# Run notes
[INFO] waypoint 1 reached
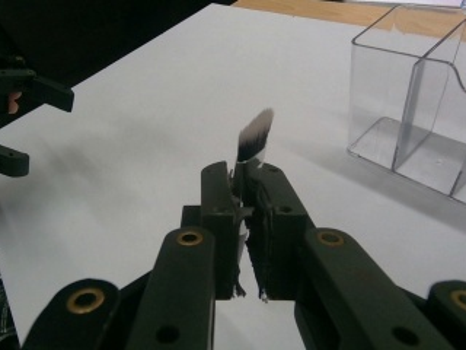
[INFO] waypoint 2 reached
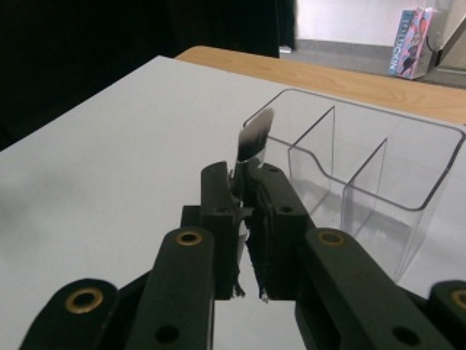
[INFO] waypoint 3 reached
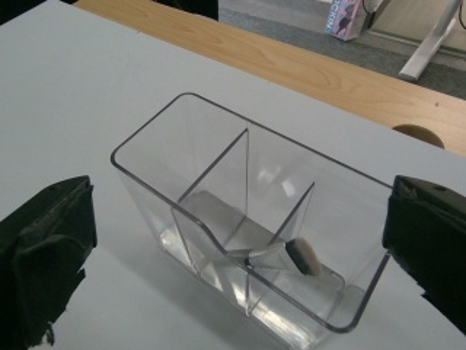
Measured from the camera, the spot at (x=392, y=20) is 157.6 centimeters away.
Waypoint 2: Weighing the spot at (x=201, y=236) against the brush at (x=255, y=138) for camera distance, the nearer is the spot at (x=201, y=236).
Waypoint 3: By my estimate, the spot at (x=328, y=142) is 28.7 centimeters from the camera.
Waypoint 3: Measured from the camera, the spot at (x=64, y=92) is 34.1 centimeters away.
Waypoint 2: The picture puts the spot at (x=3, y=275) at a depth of 30.8 centimeters.
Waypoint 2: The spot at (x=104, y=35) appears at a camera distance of 122.3 centimeters.
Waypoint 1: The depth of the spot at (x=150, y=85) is 44.6 centimeters.
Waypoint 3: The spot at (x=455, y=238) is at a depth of 7.3 centimeters.
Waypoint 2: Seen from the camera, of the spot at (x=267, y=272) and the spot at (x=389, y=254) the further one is the spot at (x=389, y=254).
